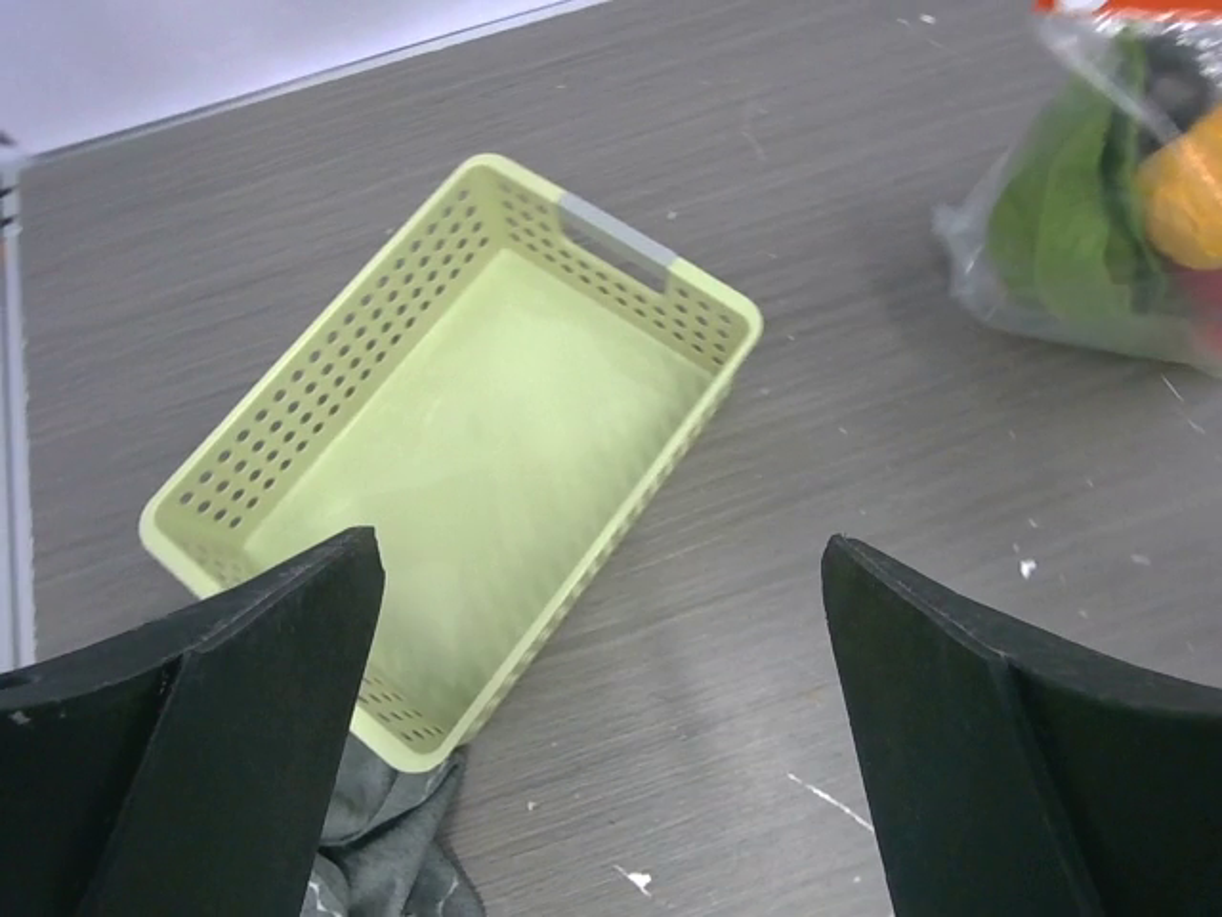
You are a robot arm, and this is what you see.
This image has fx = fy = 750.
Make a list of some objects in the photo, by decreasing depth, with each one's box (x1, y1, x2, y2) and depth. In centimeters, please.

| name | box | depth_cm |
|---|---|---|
| light green plastic basket | [141, 157, 762, 772] | 48.7 |
| gray cloth | [302, 737, 485, 917] | 37.1 |
| clear plastic produce bag | [936, 0, 1222, 376] | 33.8 |

